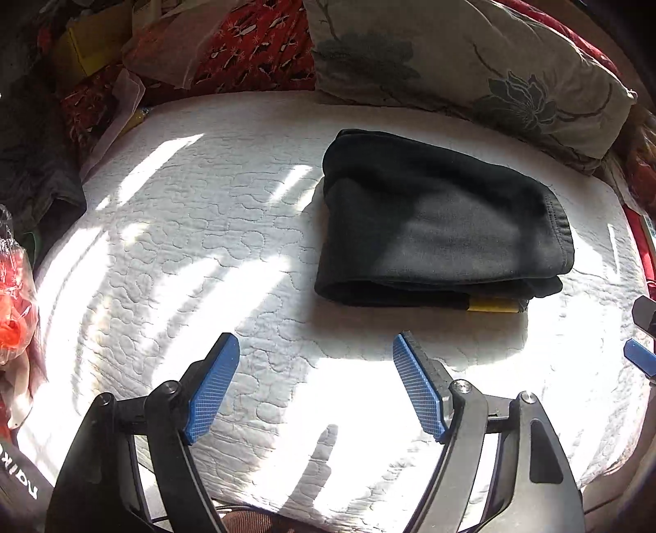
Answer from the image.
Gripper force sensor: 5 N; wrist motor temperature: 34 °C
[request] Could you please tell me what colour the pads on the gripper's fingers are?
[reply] Blue
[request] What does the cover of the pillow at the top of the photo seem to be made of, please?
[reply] Fabric
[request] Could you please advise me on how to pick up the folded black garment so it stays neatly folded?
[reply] Grip all of its folded layers together and lift it slowly, keeping it level.
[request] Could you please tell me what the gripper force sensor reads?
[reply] 5 N
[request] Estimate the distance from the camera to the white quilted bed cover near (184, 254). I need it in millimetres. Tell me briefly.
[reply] About 214mm.
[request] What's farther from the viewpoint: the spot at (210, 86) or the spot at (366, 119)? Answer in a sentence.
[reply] I think the spot at (210, 86).
